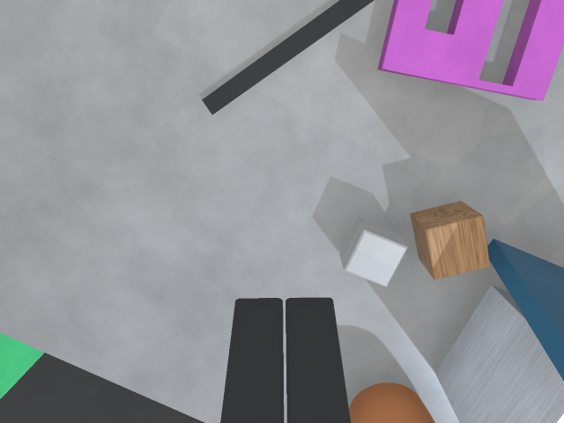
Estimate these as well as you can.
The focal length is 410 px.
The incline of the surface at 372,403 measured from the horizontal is 84 deg.
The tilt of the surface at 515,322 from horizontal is 90 deg.
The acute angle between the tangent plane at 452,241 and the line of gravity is 90 deg.
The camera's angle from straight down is 17 deg.
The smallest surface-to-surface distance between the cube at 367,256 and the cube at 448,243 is 1.3 cm.
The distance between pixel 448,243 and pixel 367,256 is 5.9 cm.
